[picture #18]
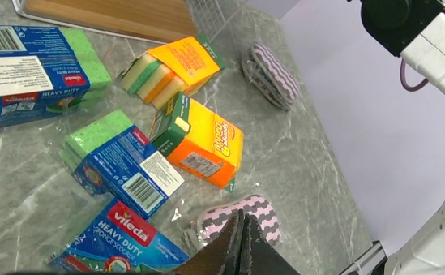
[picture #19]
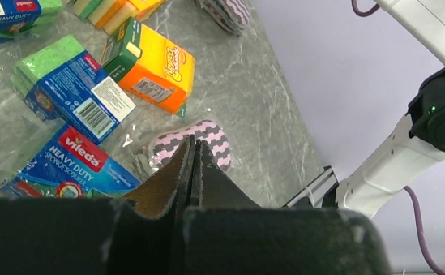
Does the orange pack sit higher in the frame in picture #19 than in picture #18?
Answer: yes
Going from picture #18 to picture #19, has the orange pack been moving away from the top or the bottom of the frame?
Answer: the bottom
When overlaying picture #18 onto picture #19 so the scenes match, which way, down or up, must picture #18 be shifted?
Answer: up
